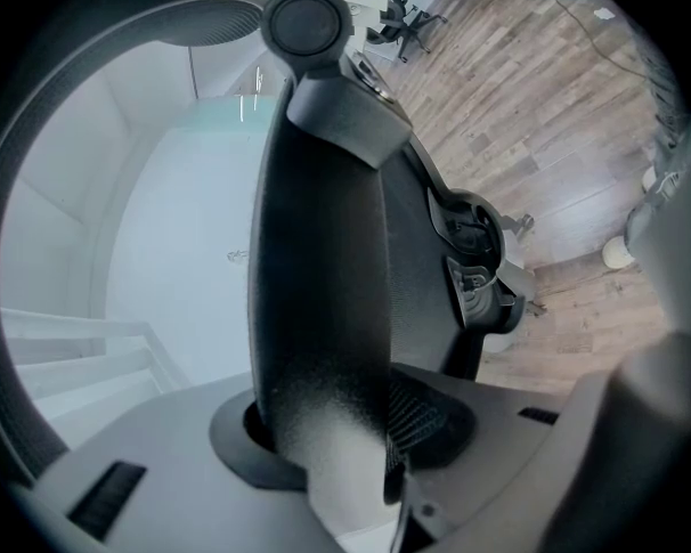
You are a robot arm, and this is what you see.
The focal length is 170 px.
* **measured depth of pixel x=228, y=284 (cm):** 99.4
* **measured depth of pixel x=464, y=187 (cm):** 85.6
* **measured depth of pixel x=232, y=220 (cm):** 109.0
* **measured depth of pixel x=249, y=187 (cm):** 119.7
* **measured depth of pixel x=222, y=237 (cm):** 104.1
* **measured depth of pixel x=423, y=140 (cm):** 108.8
